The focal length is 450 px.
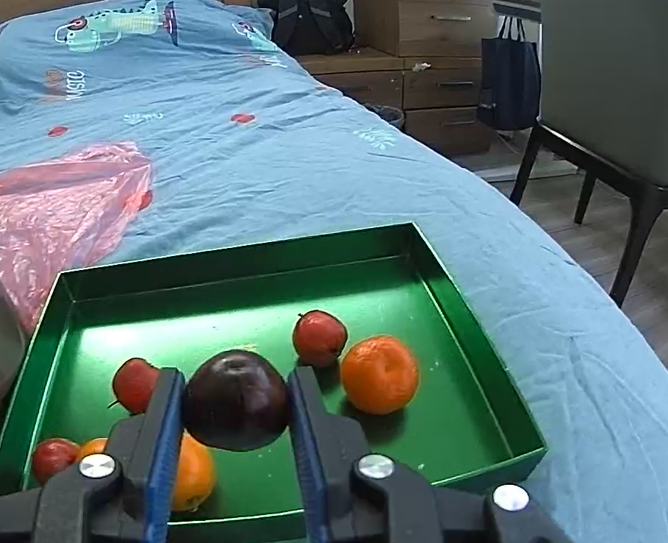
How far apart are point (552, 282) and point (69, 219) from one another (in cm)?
47.7

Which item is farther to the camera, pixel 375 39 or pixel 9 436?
pixel 375 39

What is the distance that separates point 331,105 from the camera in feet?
2.604

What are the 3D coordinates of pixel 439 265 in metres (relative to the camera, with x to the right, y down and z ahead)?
(0.078, -0.004, 0.328)

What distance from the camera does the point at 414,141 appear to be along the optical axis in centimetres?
64.1

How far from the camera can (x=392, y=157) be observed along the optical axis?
0.567 metres

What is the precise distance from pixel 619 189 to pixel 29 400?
1052mm

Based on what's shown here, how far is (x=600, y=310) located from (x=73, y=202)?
0.546m

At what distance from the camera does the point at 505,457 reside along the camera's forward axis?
23.5cm

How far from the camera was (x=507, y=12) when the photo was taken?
1.195 metres

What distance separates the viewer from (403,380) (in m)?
0.242

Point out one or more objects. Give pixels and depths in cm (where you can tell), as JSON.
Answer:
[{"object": "tray", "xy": [444, 352], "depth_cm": 30.1}, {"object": "chair", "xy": [616, 93]}, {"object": "dark plum", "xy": [237, 399], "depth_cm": 10.1}]

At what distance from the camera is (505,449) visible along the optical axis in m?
0.239

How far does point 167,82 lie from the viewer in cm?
96.1

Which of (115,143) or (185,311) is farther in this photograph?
(115,143)

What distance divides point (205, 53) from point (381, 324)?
1114 millimetres

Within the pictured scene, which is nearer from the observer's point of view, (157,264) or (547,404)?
(547,404)

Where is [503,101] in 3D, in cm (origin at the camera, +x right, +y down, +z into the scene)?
(63.6, -59.1, 146.8)
